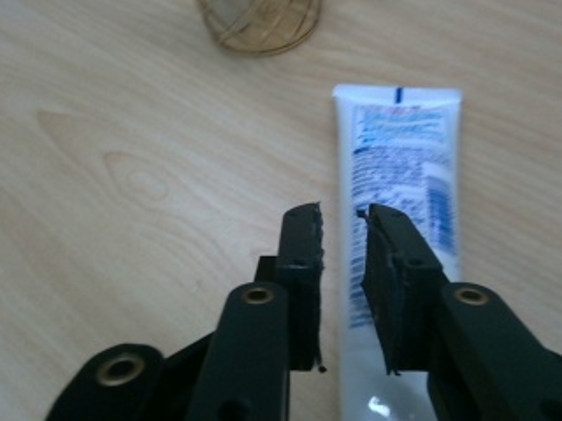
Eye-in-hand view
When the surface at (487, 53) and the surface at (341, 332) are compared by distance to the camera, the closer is the surface at (341, 332).
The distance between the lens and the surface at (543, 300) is 13.8 cm.
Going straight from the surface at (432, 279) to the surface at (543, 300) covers 9.9 cm.
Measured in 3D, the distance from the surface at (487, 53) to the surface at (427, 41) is 3.3 cm.
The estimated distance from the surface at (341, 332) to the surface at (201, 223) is 7.8 cm.
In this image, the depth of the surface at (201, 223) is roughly 17.5 cm.
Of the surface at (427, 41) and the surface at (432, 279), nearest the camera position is the surface at (432, 279).
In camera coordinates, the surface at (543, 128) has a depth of 17.2 cm.
